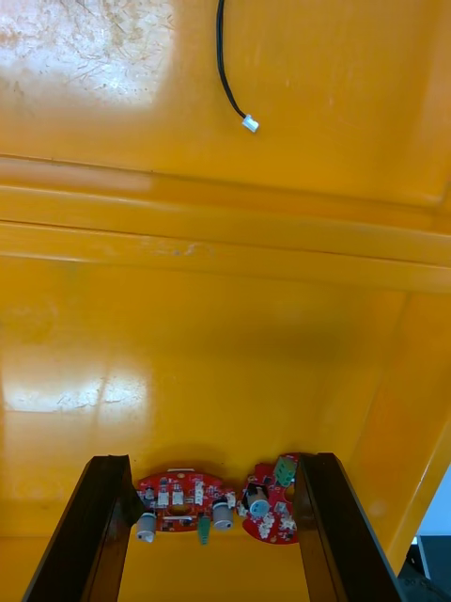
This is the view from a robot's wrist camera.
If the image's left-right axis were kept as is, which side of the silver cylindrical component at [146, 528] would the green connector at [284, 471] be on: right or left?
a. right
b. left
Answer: a. right
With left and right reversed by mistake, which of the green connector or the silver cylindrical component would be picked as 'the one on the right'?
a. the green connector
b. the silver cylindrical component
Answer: b. the silver cylindrical component
